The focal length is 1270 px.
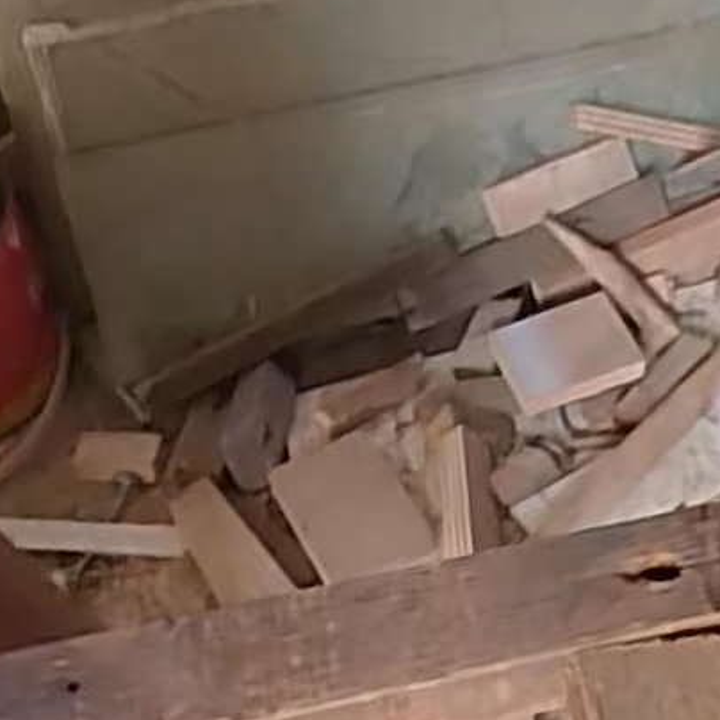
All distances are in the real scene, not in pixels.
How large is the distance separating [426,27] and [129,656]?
635 millimetres

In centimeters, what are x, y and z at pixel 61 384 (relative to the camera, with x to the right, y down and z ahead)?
(-18.5, 1.5, 83.4)

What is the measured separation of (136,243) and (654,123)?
0.343 m

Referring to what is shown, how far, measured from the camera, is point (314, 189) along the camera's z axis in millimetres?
819

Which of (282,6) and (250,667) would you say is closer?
(250,667)

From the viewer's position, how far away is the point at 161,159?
812 millimetres

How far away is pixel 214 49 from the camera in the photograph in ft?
2.562

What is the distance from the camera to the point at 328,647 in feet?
0.717

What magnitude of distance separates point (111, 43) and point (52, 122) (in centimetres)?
6.7

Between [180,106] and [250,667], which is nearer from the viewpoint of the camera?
[250,667]

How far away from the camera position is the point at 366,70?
2.612 feet

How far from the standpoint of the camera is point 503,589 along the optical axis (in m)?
0.224

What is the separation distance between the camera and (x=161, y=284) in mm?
848

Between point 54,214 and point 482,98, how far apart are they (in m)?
0.284

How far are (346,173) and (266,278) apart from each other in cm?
8.6

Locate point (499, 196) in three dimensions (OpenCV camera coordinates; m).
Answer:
(0.090, -0.104, 0.807)

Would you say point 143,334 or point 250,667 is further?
point 143,334

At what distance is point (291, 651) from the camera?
0.219 metres

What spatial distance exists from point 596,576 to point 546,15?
0.641 meters

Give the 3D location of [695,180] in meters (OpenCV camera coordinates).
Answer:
(0.219, -0.117, 0.810)

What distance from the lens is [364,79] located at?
797 millimetres
